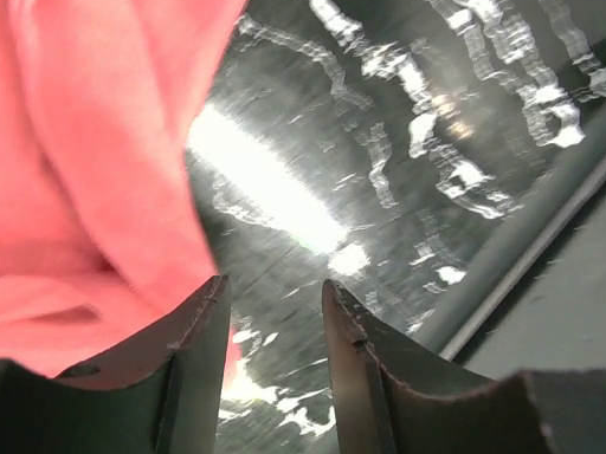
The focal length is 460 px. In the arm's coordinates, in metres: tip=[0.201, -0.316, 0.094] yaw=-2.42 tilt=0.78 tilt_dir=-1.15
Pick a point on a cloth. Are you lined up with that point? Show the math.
Cloth: at (60, 63)
Going straight down, the gripper lands at: (231, 250)
Error right in the image ≈ -0.069 m
Error up in the image ≈ 0.078 m
Image right, in the arm's axes = (cos(yaw), sin(yaw)) = (cos(-2.42), sin(-2.42)) = (-0.751, -0.661)
Image up, in the arm's axes = (-sin(yaw), cos(yaw)) = (0.661, -0.751)
Move = error right × image right + error up × image up = -0.069 × (-0.751, -0.661) + 0.078 × (0.661, -0.751) = (0.103, -0.013) m
Goal = tip + move = (0.201, -0.316) + (0.103, -0.013) = (0.304, -0.329) m
Distance to move = √(0.103² + (-0.013)²) = 0.104 m
Lined up (within 0.02 m)? 0.104 ≥ 0.02, so no
